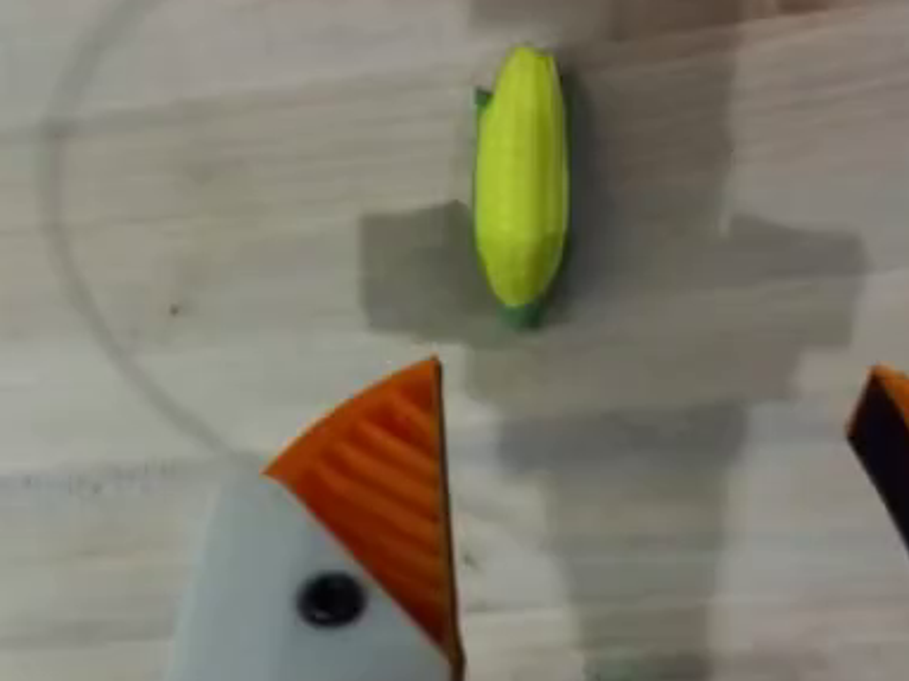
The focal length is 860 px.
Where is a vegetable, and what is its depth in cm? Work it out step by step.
Position in the image: (518, 176)
Edges: (522, 46), (522, 326)
Size in the image = 326 - 46 = 280 px
Actual size ≈ 10.0 cm
Depth = focal length · actual size / size in the image = 860 · 10.0 / 280 = 30.7 cm
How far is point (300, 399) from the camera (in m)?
0.350
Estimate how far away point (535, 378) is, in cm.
34.1
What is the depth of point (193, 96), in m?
0.326
